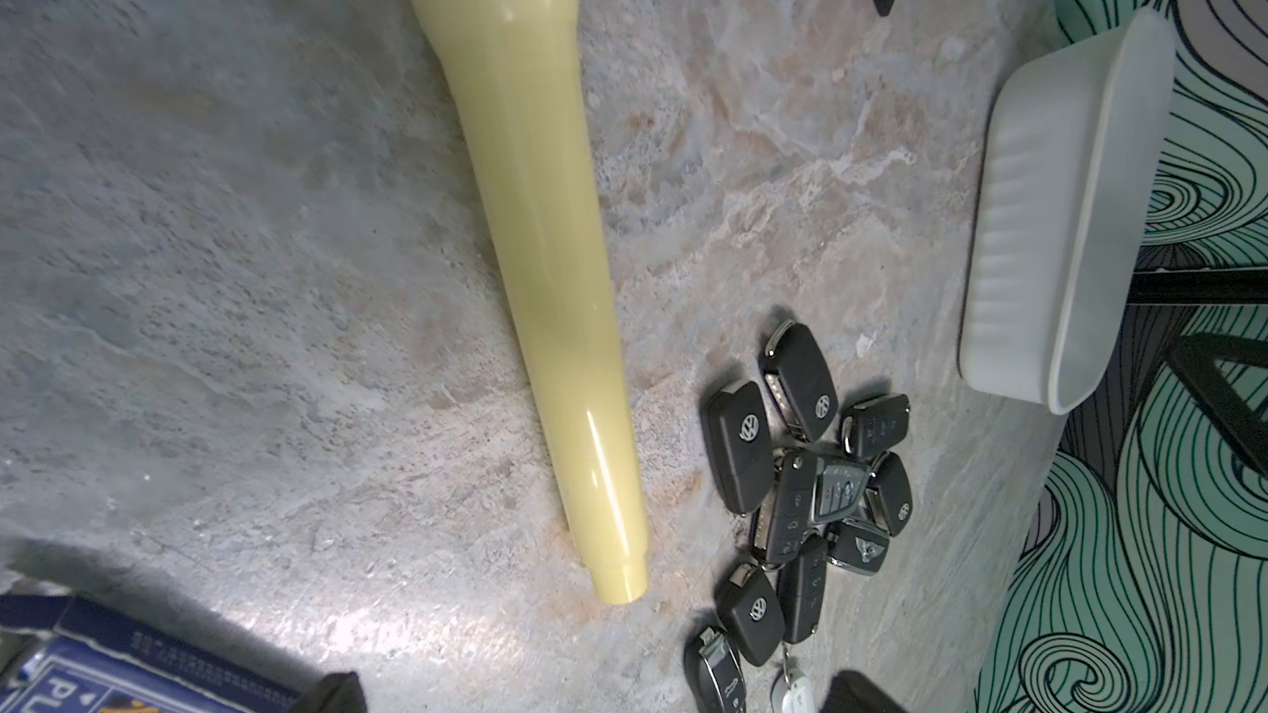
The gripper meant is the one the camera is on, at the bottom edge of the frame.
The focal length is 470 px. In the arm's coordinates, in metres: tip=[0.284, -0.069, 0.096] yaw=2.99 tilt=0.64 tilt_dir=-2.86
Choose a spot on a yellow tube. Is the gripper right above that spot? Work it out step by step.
Yellow tube: pixel (506, 46)
Going straight down, the gripper lands at: (450, 531)
Offset right in the image ≈ 0.012 m
Offset up in the image ≈ 0.131 m
Image right, in the arm's axes = (cos(yaw), sin(yaw)) = (cos(2.99), sin(2.99)) = (-0.989, 0.151)
Image up, in the arm's axes = (-sin(yaw), cos(yaw)) = (-0.151, -0.989)
Move = offset right · image right + offset up · image up = 0.012 · (-0.989, 0.151) + 0.131 · (-0.151, -0.989) = (-0.032, -0.128) m
Goal = tip + move = (0.284, -0.069) + (-0.032, -0.128) = (0.252, -0.197) m
Distance to move = √((-0.032)² + (-0.128)²) = 0.132 m
Lined up (within 0.02 m)? 0.132 ≥ 0.02, so no
